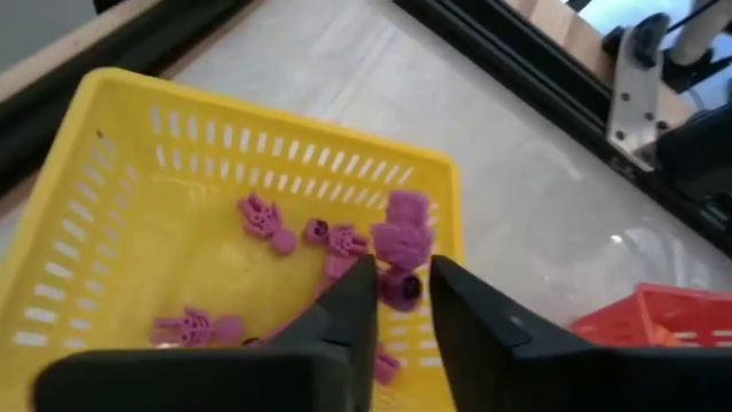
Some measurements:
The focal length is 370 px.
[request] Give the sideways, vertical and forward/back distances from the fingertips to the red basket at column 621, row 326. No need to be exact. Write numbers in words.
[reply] right: one hundred thirty-eight millimetres, then down: eighty-four millimetres, then forward: eighty-four millimetres
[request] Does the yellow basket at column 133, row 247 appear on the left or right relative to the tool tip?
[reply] left
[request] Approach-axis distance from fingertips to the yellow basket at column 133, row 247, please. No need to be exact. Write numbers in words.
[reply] fifty-three millimetres
